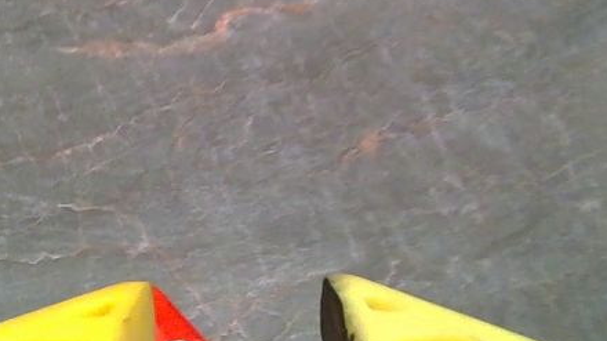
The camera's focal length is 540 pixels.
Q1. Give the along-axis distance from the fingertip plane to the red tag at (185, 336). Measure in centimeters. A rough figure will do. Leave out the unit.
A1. 9

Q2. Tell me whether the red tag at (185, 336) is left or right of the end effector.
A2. left

